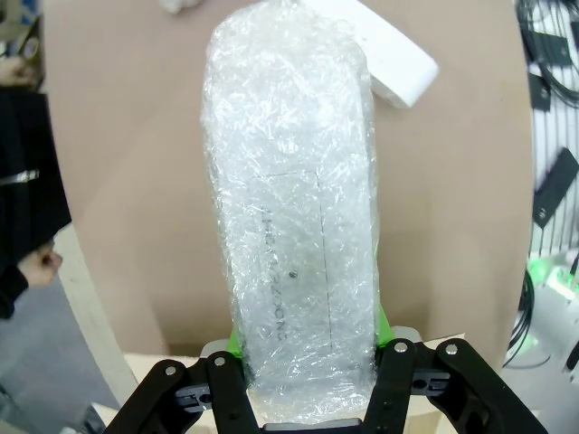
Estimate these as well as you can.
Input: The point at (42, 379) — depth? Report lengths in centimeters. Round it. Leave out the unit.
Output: 175
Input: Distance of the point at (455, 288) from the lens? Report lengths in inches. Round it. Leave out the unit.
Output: 15
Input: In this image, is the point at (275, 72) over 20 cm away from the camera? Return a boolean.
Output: false
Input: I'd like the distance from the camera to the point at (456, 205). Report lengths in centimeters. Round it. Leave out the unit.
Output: 34
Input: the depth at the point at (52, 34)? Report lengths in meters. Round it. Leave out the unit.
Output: 0.30
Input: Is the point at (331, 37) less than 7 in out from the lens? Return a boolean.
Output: true
